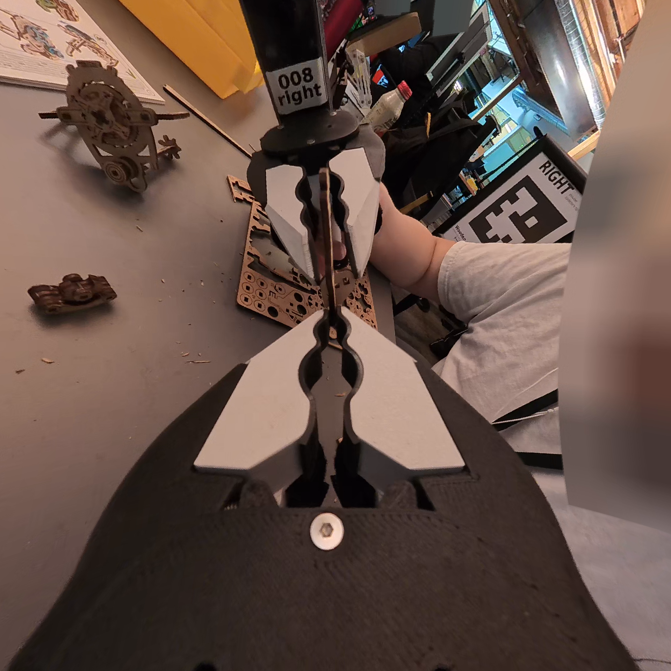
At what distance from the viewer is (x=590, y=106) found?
4.76 meters

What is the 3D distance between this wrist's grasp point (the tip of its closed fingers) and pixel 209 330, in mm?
97

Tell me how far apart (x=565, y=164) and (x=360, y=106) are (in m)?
0.84

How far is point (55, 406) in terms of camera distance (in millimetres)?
125

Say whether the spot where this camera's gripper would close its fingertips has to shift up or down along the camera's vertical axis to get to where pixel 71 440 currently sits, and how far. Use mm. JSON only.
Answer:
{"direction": "down", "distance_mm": 60}

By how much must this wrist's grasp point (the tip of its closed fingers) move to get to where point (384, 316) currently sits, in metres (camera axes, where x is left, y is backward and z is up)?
(-0.069, -0.239, 0.013)

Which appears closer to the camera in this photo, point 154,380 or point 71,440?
point 71,440

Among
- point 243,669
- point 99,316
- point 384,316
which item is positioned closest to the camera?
point 243,669

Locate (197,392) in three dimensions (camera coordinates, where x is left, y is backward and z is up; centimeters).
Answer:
(8.4, -17.0, -3.4)

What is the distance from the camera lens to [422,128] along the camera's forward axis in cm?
124.4

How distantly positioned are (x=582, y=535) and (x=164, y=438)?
1.109 ft

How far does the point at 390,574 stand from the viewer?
0.04m

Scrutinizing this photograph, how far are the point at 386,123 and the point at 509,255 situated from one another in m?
0.57

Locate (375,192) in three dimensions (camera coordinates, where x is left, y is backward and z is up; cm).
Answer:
(-2.3, -16.2, 8.2)

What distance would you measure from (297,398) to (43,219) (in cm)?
18.6

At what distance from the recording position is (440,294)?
445mm

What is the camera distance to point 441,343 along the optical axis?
7.400 ft

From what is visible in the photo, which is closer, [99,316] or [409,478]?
[409,478]

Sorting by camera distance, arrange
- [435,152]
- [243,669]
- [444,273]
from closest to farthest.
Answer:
[243,669], [444,273], [435,152]

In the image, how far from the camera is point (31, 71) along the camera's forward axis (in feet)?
0.61

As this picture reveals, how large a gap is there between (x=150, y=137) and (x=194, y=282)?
94mm

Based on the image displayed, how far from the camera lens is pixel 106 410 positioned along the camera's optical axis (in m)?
0.14

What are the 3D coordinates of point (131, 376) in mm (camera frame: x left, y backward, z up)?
(109, -150, -22)

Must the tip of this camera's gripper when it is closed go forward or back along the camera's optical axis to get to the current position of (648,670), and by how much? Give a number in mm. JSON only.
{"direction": "forward", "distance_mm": 36}

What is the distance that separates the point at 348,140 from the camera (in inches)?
7.64

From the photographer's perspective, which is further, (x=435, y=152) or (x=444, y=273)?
(x=435, y=152)

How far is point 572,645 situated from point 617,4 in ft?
23.11
